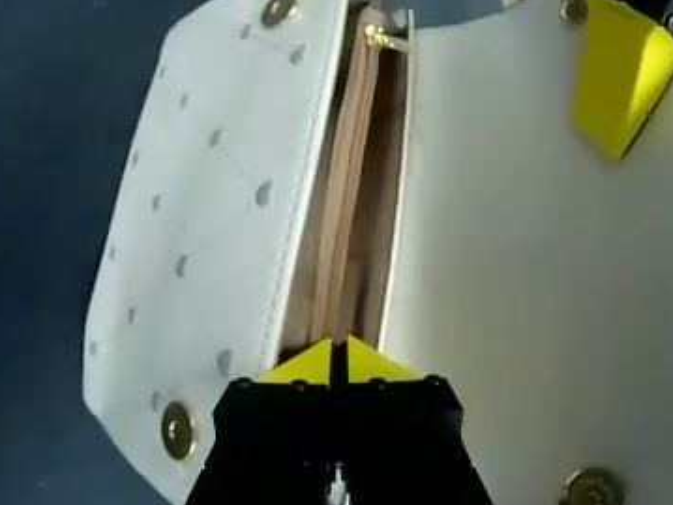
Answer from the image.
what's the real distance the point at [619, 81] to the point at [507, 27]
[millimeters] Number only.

59

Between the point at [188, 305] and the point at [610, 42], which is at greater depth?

point at [188, 305]

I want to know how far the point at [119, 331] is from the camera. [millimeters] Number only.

152

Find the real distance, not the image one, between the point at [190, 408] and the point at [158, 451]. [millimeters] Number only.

34

